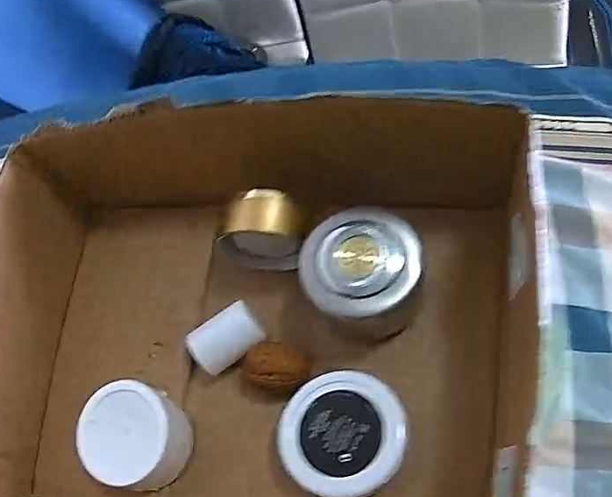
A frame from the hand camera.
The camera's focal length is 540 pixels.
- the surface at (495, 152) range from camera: 29.5 cm
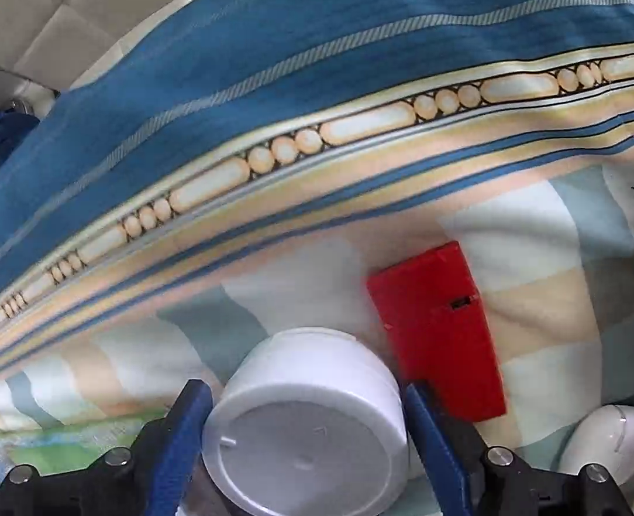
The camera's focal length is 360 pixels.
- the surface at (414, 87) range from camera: 9.9 cm
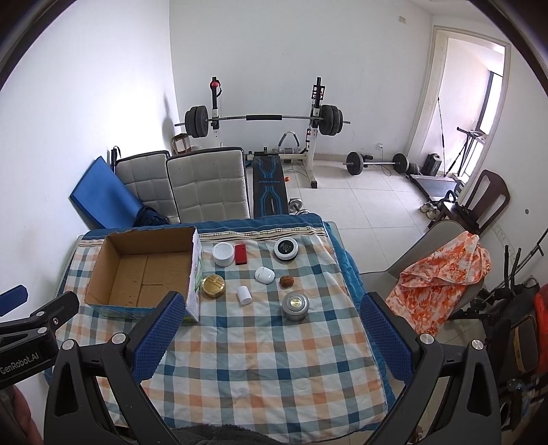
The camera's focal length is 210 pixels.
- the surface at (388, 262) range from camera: 152.8 cm
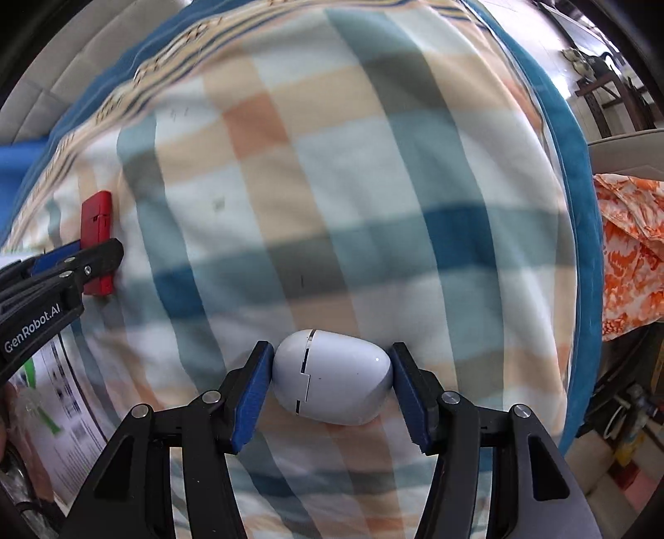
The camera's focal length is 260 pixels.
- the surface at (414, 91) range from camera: 8.1 cm
